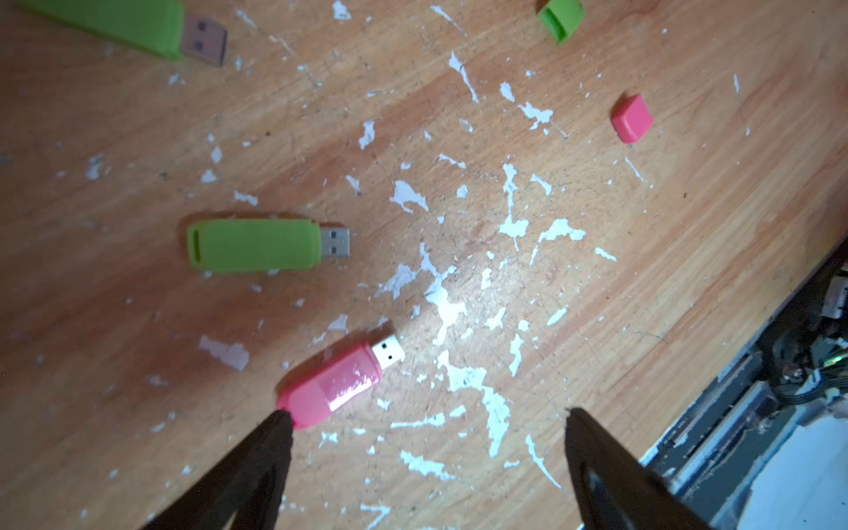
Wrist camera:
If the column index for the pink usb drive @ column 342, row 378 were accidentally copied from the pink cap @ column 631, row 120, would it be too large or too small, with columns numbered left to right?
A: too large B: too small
A
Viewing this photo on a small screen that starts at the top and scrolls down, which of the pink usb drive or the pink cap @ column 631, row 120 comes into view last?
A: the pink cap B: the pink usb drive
B
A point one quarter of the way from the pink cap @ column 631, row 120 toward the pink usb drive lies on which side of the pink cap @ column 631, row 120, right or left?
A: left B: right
A
